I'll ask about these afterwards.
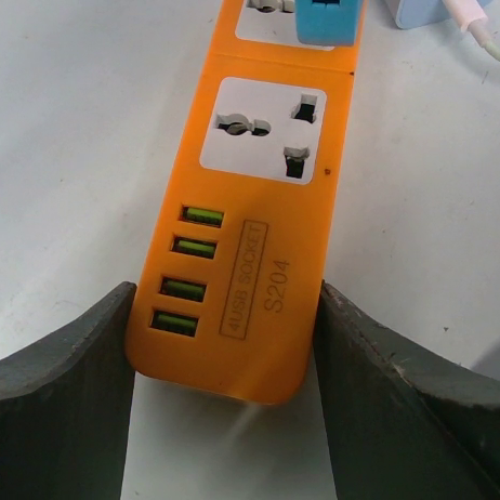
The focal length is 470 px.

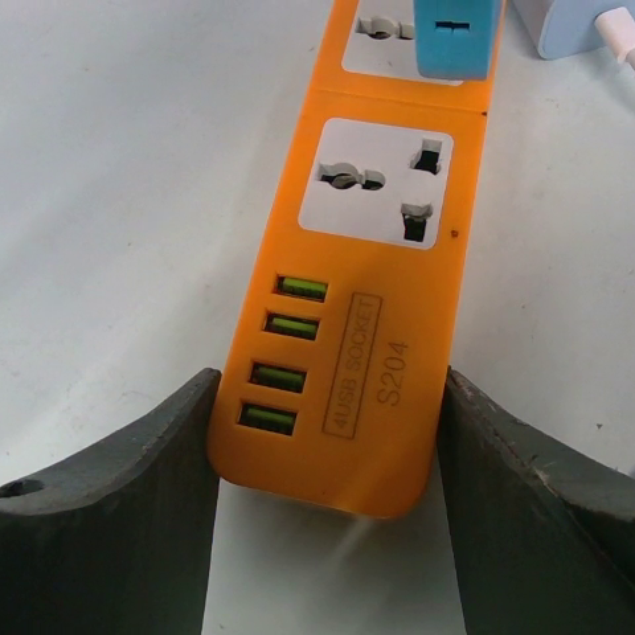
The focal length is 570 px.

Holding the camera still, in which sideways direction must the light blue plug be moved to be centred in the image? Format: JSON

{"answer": "left"}

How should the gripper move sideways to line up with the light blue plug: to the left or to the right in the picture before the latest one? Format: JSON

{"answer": "right"}

